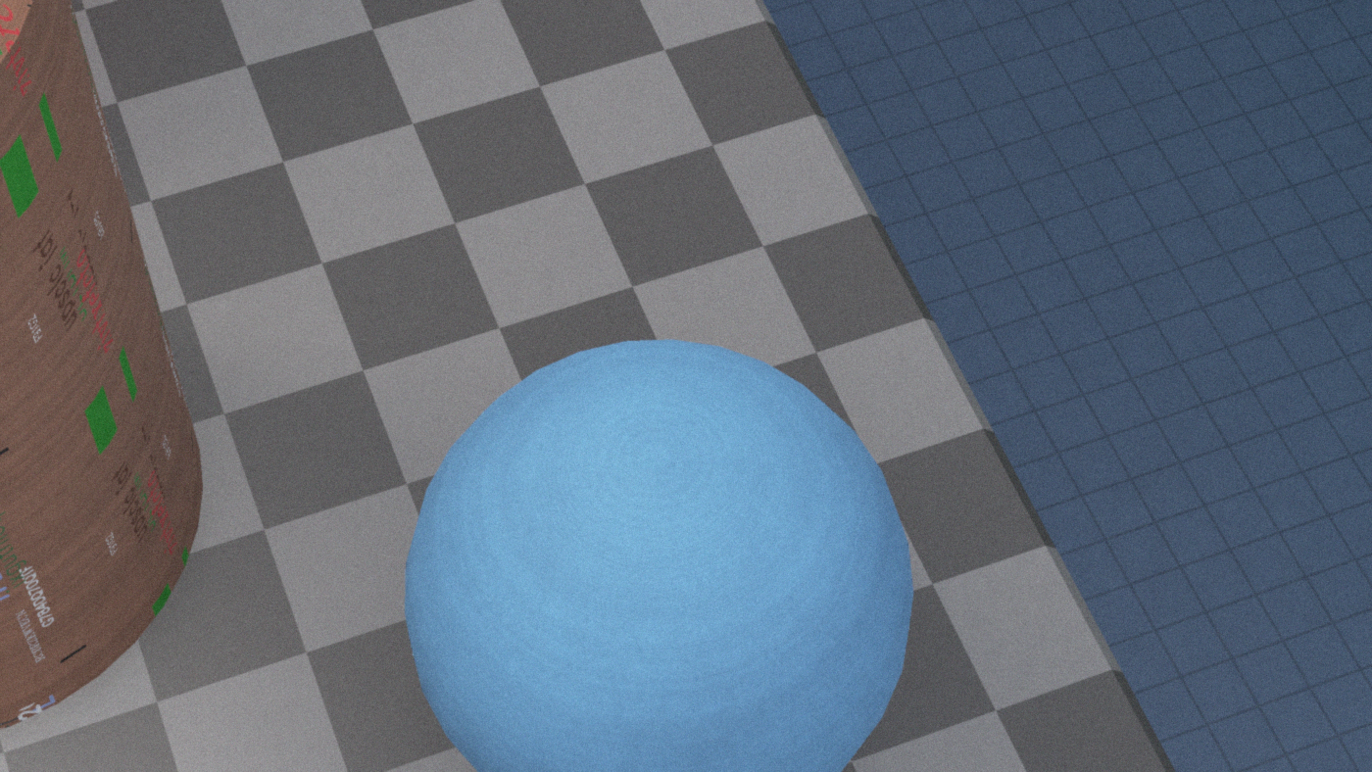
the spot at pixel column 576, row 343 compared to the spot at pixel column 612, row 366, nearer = spot at pixel column 612, row 366
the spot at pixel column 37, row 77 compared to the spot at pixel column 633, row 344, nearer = spot at pixel column 37, row 77
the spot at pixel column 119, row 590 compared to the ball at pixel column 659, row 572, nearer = ball at pixel column 659, row 572
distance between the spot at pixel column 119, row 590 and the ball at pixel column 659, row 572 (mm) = 90
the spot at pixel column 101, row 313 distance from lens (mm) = 337
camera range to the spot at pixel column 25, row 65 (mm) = 299
